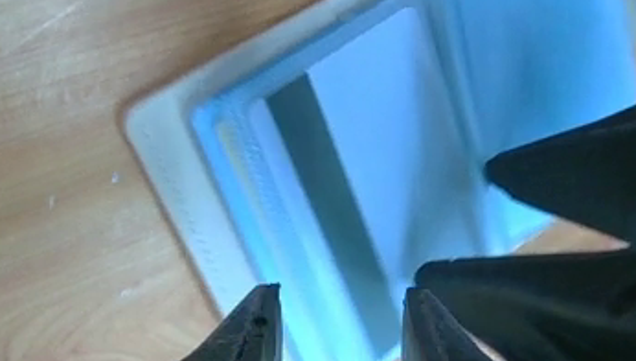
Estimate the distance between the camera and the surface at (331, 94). Around 20.4 centimeters.
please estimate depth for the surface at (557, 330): Around 17.6 centimeters.
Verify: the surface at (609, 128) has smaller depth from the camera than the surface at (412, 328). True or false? False.
